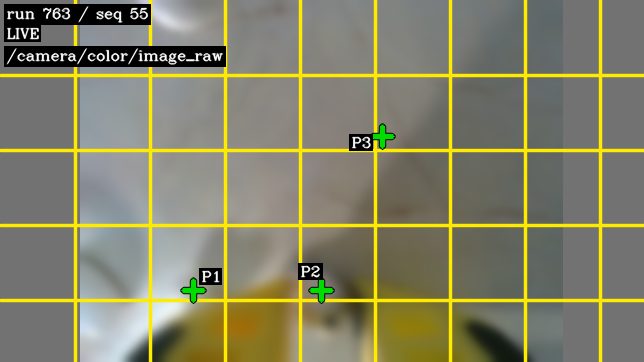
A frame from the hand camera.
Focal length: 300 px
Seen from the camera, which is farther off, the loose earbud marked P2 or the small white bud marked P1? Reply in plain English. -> In this photo, of the loose earbud marked P2 and the small white bud marked P1, the more distant one is the small white bud.
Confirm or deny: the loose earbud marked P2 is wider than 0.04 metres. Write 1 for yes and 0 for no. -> 0
